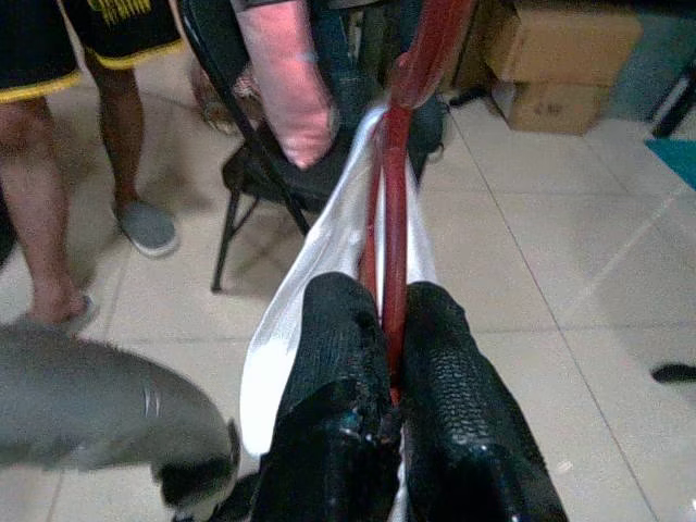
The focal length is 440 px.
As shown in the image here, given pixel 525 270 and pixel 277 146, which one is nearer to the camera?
pixel 277 146

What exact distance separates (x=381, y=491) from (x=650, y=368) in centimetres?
124.1

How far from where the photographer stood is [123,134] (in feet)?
3.328

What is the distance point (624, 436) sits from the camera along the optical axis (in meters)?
0.933

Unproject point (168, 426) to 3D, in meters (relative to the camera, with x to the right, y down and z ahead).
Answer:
(-0.141, 0.134, 0.341)

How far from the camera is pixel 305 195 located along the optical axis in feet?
2.567

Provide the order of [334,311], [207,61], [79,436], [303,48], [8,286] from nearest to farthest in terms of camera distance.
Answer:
[334,311] → [79,436] → [207,61] → [303,48] → [8,286]

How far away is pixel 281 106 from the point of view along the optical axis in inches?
30.90

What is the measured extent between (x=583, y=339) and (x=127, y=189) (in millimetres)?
1209

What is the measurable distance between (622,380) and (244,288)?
0.927m

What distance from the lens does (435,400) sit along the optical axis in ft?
0.208

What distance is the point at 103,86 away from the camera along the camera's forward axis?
93.8 cm

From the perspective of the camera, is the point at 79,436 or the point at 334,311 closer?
the point at 334,311

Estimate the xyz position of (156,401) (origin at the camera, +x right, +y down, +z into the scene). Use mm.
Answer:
(-146, 111, 331)

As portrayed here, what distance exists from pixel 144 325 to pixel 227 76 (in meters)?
0.630

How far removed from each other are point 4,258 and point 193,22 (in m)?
0.861

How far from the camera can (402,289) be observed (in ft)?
0.282

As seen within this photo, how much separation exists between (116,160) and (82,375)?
923mm

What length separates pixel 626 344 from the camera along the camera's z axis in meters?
1.083

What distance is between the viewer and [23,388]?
0.241 meters

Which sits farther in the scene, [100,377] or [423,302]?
[100,377]

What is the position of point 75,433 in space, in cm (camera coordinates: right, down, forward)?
(-16.9, 11.0, 26.9)

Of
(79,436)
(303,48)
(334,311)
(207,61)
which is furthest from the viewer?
(303,48)
